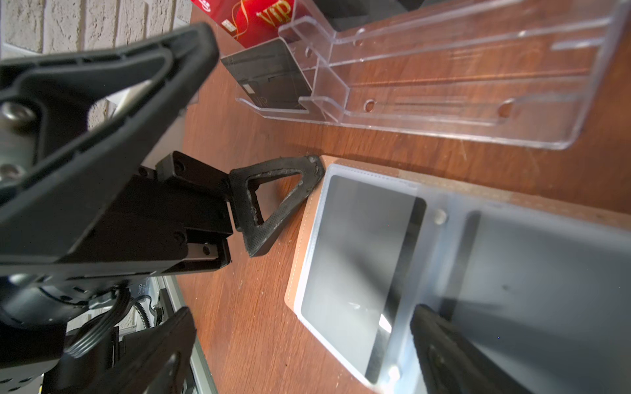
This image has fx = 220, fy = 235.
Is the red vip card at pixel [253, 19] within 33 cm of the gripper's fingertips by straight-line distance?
Yes.
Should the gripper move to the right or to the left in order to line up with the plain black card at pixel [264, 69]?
left
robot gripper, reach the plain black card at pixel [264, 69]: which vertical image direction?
up
